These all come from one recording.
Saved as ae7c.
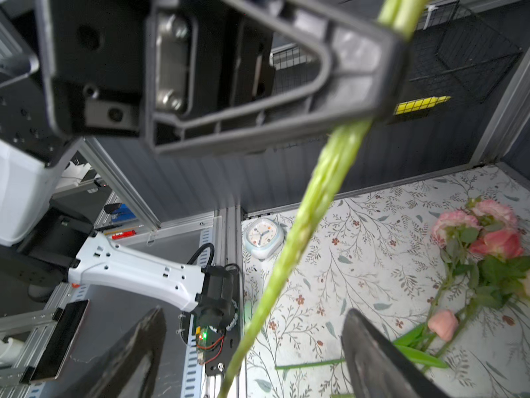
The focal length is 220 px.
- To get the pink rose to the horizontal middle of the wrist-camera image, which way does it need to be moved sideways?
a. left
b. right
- a. left
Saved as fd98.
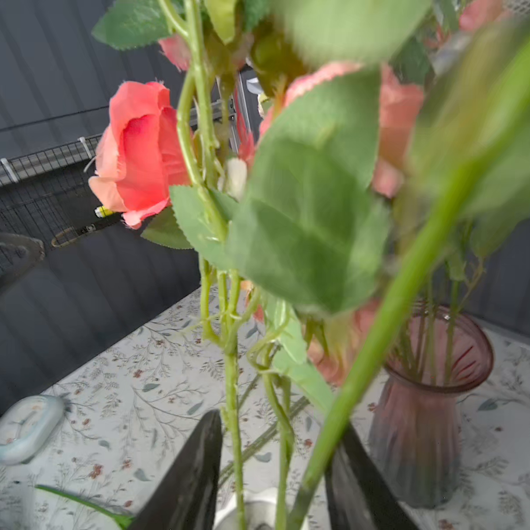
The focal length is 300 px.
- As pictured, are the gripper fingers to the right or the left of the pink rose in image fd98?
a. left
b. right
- b. right
